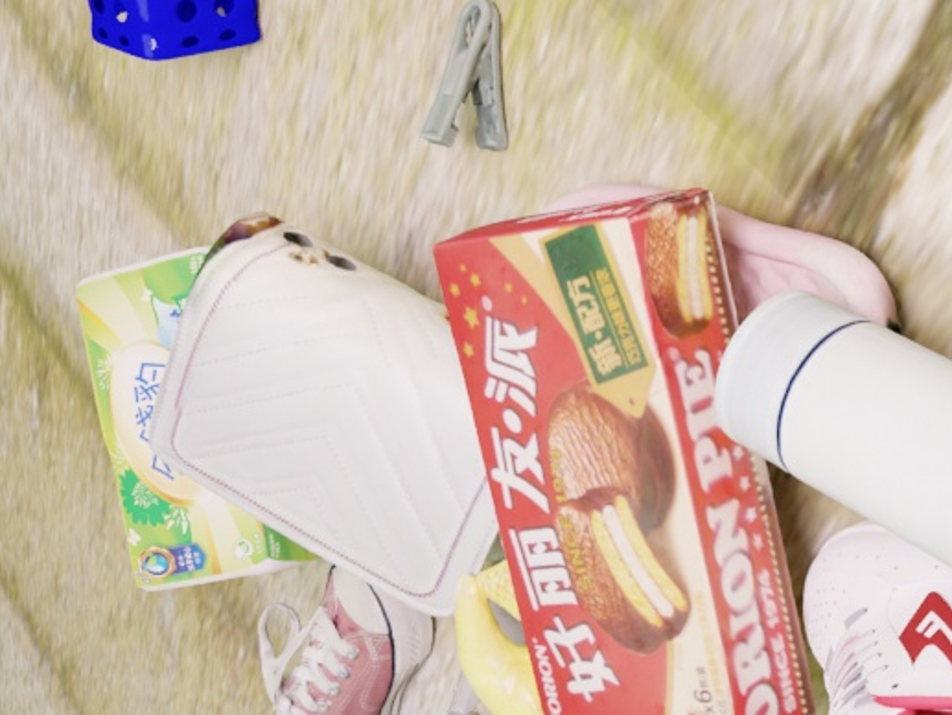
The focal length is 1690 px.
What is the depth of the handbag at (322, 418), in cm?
88.3
